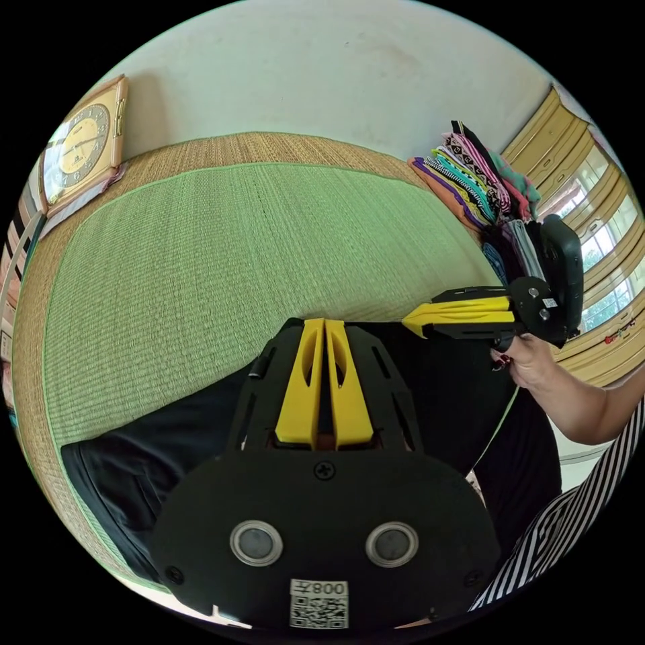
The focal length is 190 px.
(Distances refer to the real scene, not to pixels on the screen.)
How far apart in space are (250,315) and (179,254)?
15.0 centimetres

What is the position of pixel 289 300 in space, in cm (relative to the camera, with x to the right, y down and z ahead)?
(-4.8, -3.6, 23.4)

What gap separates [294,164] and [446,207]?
24.12 inches

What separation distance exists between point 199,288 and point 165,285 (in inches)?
2.04

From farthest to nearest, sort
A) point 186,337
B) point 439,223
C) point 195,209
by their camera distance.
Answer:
1. point 439,223
2. point 195,209
3. point 186,337

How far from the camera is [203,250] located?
0.723 feet

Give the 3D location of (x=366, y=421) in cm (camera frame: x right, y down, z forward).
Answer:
(1.5, 3.5, 6.6)

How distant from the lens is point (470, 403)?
25.8cm

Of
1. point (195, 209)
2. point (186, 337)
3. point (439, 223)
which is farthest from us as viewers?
point (439, 223)

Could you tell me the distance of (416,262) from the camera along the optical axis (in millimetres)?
347

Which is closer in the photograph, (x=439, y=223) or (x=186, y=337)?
(x=186, y=337)

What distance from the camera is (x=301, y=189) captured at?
1.065 feet

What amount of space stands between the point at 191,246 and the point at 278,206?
0.538 ft

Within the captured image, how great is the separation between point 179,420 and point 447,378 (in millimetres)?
362

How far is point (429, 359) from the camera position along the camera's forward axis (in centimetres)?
26.1

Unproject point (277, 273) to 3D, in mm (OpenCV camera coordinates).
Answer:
(-67, -74, 242)

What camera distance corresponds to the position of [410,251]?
35.5 centimetres

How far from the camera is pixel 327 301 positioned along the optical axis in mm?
250

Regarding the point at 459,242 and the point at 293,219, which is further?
the point at 459,242

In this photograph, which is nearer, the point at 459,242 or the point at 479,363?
the point at 479,363

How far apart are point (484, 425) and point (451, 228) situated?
584mm

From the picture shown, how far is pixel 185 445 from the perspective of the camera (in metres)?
0.132

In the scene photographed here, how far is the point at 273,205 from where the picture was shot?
11.26 inches
